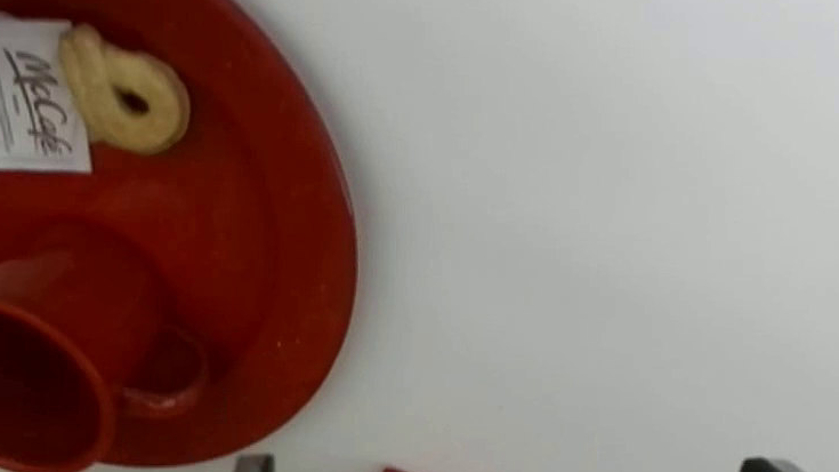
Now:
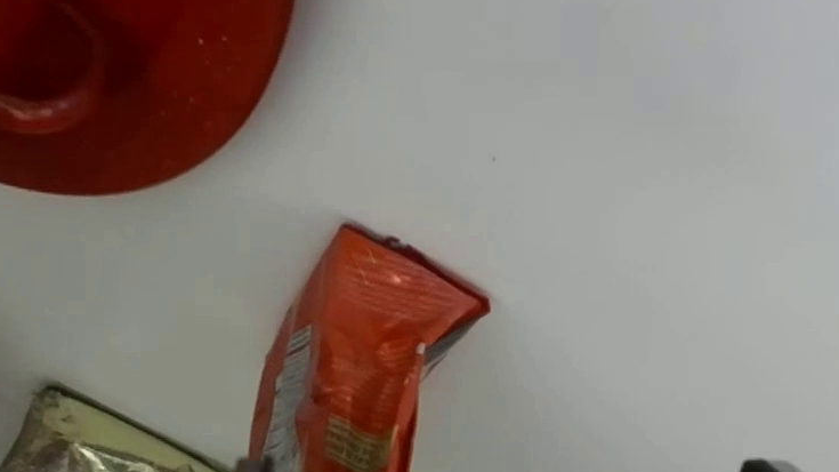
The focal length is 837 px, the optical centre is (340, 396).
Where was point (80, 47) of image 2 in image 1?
[186, 355]
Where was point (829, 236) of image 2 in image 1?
[761, 442]
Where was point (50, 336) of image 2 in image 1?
out of view
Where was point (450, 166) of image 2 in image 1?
[467, 417]
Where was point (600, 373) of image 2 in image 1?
out of view
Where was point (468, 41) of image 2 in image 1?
[474, 328]
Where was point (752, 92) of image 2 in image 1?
[681, 345]
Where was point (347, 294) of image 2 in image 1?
out of view
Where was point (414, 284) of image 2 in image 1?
out of view
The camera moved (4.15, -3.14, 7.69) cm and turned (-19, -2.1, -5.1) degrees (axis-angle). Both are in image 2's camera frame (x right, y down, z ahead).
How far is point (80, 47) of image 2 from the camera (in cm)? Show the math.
In image 1: (186, 355)
Lens distortion: small
Without the rotation = (186, 355) rotated by (19, 2.1, 5.1) degrees = (225, 49)
Disparity in x = 225 - 80 = 145 px
Pixels from centre = 225 - 340 = -115 px
Depth = (focal length * move right - pixels from centre * move ahead) / disparity = (837 * 4.15 - (-115) * 7.69) / 145 = (3473.55 - (-884.35)) / 145 = 4357.9 / 145 = 30.1 cm
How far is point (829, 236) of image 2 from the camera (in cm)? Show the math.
In image 1: (761, 442)
Lens distortion: small
Without the rotation = (761, 442) rotated by (19, 2.1, 5.1) degrees = (821, 198)
Disparity in y = 198 - 236 = -38 px
Pixels from centre = 198 - 396 = -198 px
Depth = (focal length * move down - pixels from centre * move ahead) / disparity = (837 * (-3.14) - (-198) * 7.69) / (-38) = (-2628.18 - (-1522.62)) / (-38) = -1105.56 / (-38) = 29.1 cm
